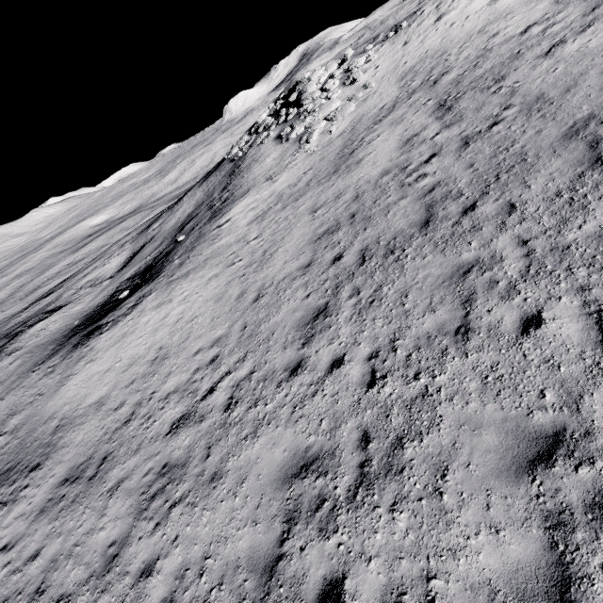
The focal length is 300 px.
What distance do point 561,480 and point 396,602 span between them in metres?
2.89

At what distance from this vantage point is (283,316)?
9.78m

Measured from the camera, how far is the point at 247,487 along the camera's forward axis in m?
6.45

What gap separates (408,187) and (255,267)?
6702 millimetres

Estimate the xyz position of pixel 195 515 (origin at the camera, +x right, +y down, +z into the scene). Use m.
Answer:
(-2.31, 4.67, 6.57)

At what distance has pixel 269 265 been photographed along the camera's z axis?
40.6 feet

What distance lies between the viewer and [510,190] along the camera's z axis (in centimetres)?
834

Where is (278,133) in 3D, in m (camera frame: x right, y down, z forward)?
(-1.78, -12.96, 23.23)

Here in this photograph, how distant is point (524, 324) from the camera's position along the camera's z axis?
5930 mm

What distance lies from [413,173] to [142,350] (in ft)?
42.0

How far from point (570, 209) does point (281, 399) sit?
27.1ft

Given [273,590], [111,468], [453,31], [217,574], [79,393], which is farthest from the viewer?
[453,31]

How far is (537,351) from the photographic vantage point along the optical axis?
217 inches

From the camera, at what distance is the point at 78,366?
14023mm

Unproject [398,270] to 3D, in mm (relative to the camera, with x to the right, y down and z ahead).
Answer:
(2730, -866, 8523)

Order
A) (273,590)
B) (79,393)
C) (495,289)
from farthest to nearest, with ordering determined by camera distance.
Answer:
(79,393), (495,289), (273,590)

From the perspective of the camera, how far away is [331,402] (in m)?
6.91

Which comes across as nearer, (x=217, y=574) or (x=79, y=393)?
(x=217, y=574)

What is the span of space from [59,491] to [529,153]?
17225mm

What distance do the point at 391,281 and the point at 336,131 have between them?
44.2 ft

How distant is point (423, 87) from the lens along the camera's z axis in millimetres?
15203

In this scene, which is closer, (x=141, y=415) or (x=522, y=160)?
(x=522, y=160)
